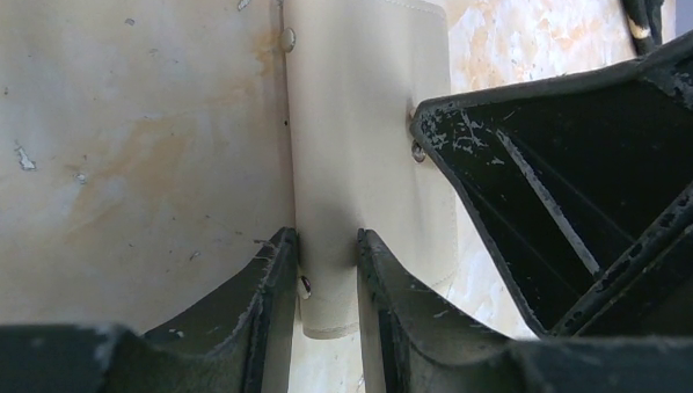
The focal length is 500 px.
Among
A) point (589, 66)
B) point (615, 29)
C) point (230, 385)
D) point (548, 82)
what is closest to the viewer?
point (230, 385)

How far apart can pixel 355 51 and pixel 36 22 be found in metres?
0.09

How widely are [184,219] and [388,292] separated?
60 millimetres

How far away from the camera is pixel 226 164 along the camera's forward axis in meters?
0.14

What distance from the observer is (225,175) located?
137 millimetres

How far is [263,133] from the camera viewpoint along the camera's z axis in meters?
0.15

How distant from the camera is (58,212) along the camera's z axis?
10.7 centimetres

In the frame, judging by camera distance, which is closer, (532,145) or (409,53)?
(532,145)

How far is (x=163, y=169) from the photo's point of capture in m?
0.12

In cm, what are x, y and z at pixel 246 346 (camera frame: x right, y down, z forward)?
(-1.5, 2.2, 7.5)

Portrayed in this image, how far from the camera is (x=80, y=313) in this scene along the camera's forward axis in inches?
4.38

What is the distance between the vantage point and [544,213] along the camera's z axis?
0.13m

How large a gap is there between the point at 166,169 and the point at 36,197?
3.0cm

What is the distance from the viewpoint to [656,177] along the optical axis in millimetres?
104

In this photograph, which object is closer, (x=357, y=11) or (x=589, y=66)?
(x=357, y=11)

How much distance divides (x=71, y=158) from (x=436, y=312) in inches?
3.31

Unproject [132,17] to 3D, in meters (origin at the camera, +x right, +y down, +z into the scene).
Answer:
(-0.051, -0.043, 0.116)

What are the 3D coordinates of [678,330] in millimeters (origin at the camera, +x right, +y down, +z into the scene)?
(55, 22, 86)

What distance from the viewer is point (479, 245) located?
240mm

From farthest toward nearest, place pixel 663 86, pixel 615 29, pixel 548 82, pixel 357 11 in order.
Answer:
pixel 615 29, pixel 357 11, pixel 548 82, pixel 663 86

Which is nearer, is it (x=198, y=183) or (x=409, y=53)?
(x=198, y=183)

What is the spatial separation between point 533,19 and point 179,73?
21.8cm

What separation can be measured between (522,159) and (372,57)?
5.6cm
